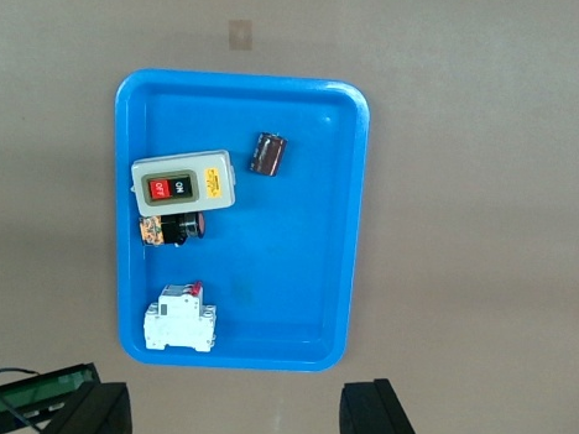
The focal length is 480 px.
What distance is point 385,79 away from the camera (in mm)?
524

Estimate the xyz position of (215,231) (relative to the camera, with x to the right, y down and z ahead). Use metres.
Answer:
(-0.086, 0.017, 0.551)

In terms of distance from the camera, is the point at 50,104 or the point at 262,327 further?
the point at 262,327

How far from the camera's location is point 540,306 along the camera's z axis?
0.597 m

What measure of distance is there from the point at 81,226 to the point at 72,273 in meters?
0.060

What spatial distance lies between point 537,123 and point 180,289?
444mm

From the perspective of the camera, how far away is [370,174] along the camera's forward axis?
54.7cm

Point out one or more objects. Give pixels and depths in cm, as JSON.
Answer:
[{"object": "blue tray", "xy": [335, 233], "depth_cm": 55.0}]

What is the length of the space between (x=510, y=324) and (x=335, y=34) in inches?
15.97

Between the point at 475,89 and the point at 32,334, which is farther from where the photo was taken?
the point at 32,334

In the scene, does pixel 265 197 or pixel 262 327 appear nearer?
pixel 265 197

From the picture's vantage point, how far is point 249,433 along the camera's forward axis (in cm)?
61.6

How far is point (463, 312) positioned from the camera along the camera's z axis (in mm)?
593

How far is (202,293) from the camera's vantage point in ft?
1.833

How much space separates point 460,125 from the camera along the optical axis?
1.773 feet

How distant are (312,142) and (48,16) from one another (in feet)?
1.008

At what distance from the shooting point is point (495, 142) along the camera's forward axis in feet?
1.795

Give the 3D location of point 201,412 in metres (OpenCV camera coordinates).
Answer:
(-0.114, 0.251, 0.605)
